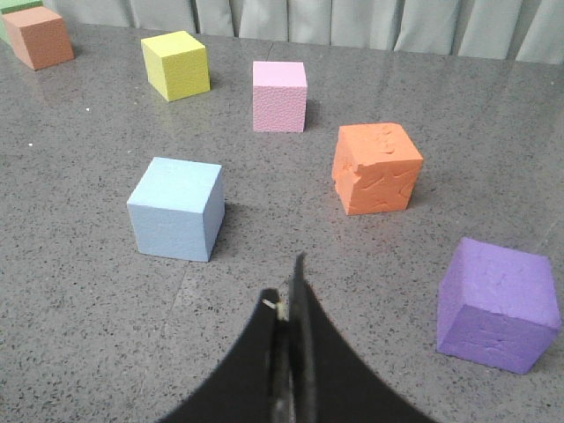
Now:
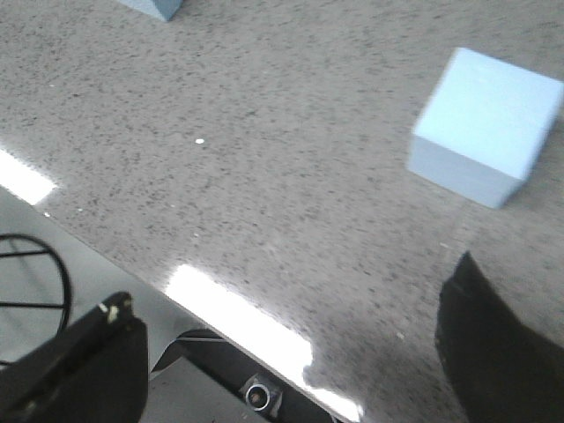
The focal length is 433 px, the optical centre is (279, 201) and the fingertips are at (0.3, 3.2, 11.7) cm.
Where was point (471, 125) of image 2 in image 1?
[166, 192]
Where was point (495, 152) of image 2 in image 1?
[184, 203]
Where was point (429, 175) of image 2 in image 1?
[155, 249]
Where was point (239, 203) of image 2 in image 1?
out of view
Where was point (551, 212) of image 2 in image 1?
[244, 254]
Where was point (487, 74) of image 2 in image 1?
[173, 167]
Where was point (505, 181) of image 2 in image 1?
[197, 222]
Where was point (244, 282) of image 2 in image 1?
out of view
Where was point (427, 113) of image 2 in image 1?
[136, 191]
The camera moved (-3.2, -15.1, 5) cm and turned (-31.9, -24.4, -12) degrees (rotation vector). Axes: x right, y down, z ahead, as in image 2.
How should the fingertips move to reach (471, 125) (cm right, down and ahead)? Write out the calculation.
Match in image 1: (166, 192)
Lens distortion: small
Without the rotation = (166, 192) rotated by (31.9, 24.4, 12) degrees = (389, -89)
Disparity in y = -89 - 125 = -214 px
Pixels from centre = -89 - 201 = -290 px
Depth = (focal length · move down - pixels from centre · move ahead) / disparity = (433 · (-15.1) - (-290) · 5) / (-214) = (-6538.3 - (-1450)) / (-214) = -5088.3 / (-214) = 23.8 cm
Right of the camera = (x - centre x) · depth / focal length = (471 - 279) · 23.8 / 433 = 10.6 cm
Down from the camera = (y - centre y) · depth / focal length = (125 - 201) · 23.8 / 433 = -4.2 cm
Offset = (right, down, depth) - fingertips = (10.6, -4.2, 23.8) - (0.3, 3.2, 11.7) = (10.3, -7.4, 12.1) cm
Would the fingertips close on that exact spot? no
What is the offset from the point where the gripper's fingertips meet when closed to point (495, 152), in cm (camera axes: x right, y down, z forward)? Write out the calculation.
Match in image 1: (184, 203)
Lens distortion: small
Without the rotation = (184, 203) rotated by (31.9, 24.4, 12) degrees = (407, -71)
Disparity in y = -71 - 152 = -223 px
Pixels from centre = -71 - 201 = -272 px
Depth = (focal length · move down - pixels from centre · move ahead) / disparity = (433 · (-15.1) - (-272) · 5) / (-223) = (-6538.3 - (-1360)) / (-223) = -5178.3 / (-223) = 23.2 cm
Right of the camera = (x - centre x) · depth / focal length = (495 - 279) · 23.2 / 433 = 11.6 cm
Down from the camera = (y - centre y) · depth / focal length = (152 - 201) · 23.2 / 433 = -2.6 cm
Offset = (right, down, depth) - fingertips = (11.6, -2.6, 23.2) - (0.3, 3.2, 11.7) = (11.3, -5.8, 11.5) cm
Would the fingertips close on that exact spot? no
